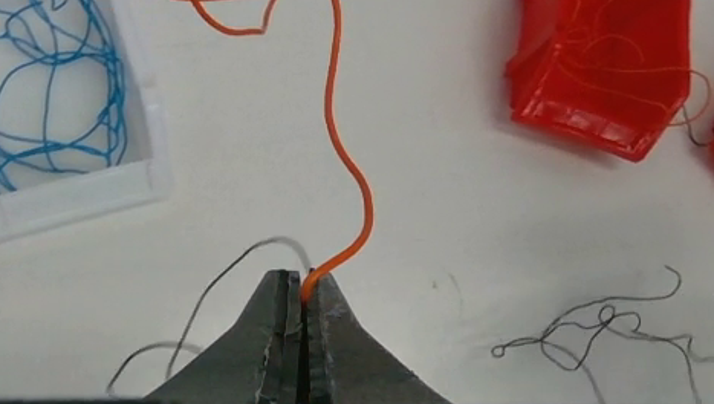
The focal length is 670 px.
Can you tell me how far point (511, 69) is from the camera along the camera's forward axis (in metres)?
0.562

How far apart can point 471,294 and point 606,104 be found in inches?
7.65

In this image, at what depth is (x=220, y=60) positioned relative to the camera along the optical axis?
19.66 inches

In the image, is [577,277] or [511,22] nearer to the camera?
[577,277]

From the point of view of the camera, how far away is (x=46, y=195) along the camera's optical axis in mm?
395

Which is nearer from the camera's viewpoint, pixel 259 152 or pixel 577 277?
pixel 259 152

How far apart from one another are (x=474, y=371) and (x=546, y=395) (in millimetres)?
60

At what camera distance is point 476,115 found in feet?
1.820

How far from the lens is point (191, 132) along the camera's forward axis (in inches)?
18.79

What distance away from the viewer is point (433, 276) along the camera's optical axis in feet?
1.653

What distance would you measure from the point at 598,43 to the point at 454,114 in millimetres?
155

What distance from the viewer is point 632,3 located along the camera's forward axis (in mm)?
600

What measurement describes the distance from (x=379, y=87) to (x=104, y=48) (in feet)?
0.694

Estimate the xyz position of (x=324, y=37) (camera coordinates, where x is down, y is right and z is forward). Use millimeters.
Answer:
(-132, -27, 532)

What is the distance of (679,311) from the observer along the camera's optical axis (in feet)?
1.841

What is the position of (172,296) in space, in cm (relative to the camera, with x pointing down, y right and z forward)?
(6.4, -12.6, 44.2)

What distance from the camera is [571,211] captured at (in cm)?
55.6

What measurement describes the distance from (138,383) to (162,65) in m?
0.228

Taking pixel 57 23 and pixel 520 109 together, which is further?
pixel 520 109

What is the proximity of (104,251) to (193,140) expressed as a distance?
102 millimetres

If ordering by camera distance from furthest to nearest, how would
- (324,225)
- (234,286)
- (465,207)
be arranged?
1. (465,207)
2. (324,225)
3. (234,286)

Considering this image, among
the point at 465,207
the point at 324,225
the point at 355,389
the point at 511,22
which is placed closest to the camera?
the point at 355,389

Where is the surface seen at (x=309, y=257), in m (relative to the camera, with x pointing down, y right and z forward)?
(0.040, -0.035, 0.478)
